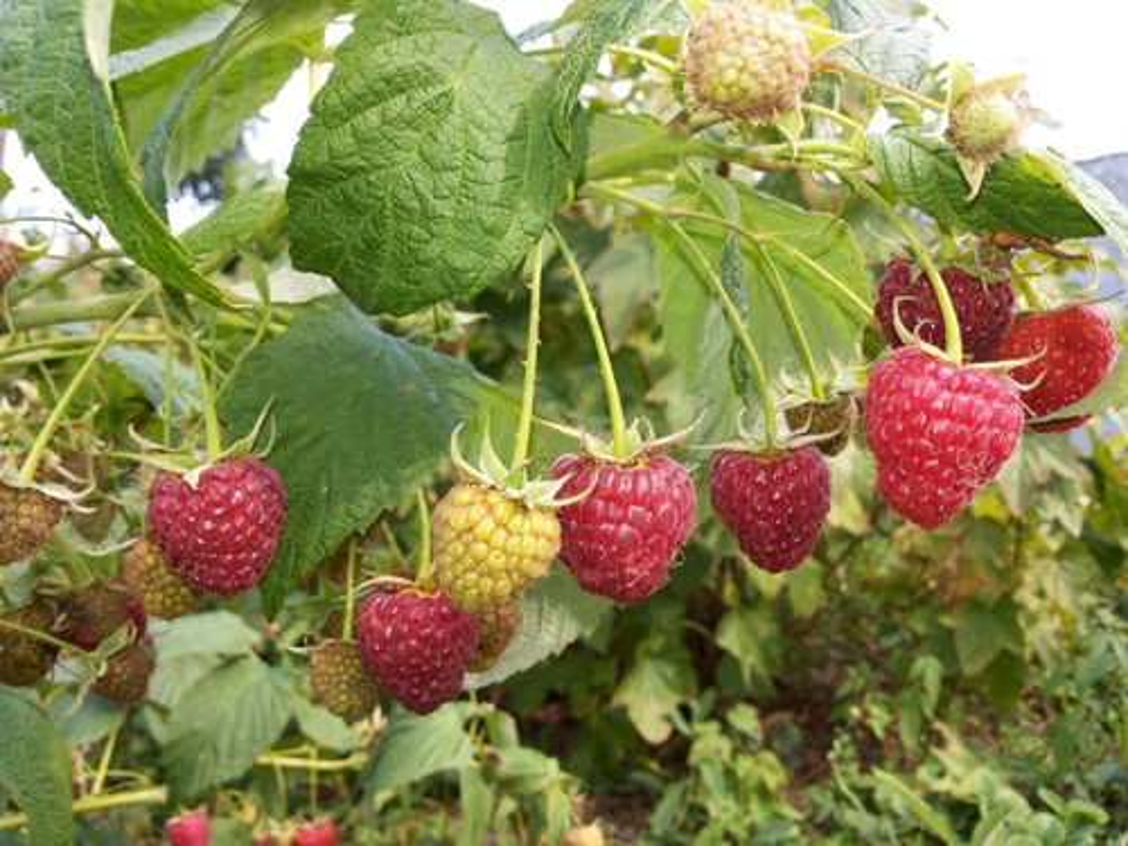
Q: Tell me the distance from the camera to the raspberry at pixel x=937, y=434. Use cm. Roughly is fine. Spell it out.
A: Twenty-five centimetres.
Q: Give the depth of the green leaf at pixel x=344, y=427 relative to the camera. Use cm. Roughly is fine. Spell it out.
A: Twenty-nine centimetres.
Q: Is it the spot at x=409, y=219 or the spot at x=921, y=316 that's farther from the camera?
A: The spot at x=921, y=316.
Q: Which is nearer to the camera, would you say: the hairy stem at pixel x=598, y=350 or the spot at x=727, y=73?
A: The spot at x=727, y=73.
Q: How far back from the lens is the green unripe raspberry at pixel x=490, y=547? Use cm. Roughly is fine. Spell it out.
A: Twenty-five centimetres.
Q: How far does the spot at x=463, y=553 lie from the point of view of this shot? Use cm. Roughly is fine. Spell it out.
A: Twenty-five centimetres.
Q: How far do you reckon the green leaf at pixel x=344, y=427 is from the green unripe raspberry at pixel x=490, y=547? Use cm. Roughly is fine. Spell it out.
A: Five centimetres.
